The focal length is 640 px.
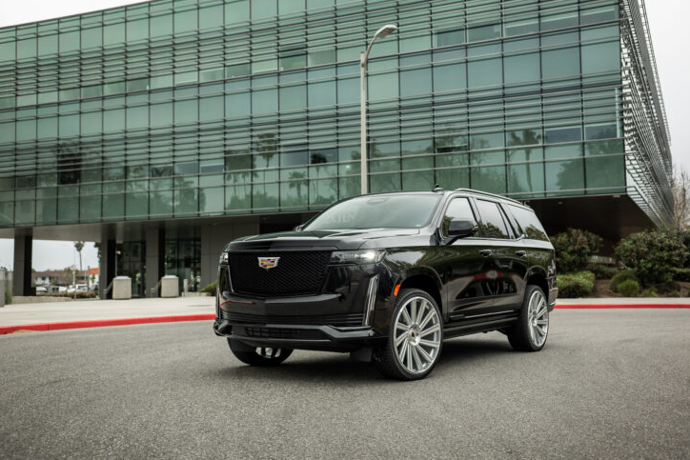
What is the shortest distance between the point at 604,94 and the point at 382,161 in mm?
10765

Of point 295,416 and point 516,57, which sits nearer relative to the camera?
point 295,416

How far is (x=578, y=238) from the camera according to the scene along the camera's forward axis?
2645cm

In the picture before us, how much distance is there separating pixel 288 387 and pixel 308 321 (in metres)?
0.63

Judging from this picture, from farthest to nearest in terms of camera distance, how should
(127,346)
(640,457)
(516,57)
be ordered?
(516,57) → (127,346) → (640,457)

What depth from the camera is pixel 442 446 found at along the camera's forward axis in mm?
3910

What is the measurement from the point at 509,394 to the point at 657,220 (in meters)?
37.6

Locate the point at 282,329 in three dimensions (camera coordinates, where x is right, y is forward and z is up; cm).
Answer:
(-57, 582, -90)

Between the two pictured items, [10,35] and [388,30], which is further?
[10,35]

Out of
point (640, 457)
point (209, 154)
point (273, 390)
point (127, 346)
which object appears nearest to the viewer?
point (640, 457)

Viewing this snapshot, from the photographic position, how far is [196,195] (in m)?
36.3

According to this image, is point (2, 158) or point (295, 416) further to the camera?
point (2, 158)

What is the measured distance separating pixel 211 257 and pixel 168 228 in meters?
3.39

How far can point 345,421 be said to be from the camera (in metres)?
4.53

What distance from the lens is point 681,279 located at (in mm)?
26397

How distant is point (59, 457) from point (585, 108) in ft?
92.9

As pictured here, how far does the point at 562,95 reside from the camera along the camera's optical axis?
28.8 m

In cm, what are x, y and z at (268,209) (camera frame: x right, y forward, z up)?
(-414, 3464, 113)

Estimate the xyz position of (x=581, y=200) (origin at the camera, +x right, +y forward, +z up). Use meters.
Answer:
(10.98, 29.57, 1.37)

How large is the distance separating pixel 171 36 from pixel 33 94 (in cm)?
1035

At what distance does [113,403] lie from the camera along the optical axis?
516 centimetres

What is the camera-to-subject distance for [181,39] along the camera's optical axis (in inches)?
1471

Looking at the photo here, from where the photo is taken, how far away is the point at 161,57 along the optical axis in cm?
3763
